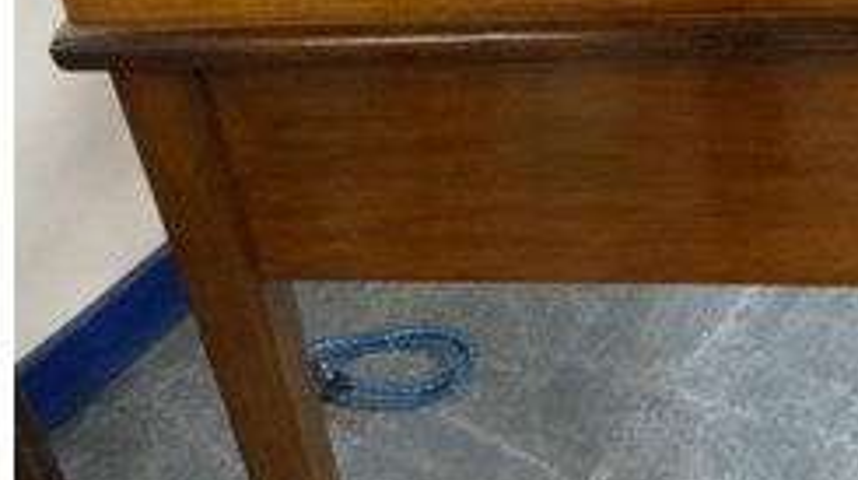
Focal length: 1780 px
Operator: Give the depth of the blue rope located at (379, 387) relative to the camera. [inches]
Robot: 69.3
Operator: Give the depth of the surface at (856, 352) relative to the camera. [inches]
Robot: 70.6
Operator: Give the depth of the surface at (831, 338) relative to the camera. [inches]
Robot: 71.4
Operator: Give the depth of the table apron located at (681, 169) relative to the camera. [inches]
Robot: 37.4
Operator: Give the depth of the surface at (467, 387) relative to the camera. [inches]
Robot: 69.5
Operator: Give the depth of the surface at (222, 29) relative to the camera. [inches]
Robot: 34.8
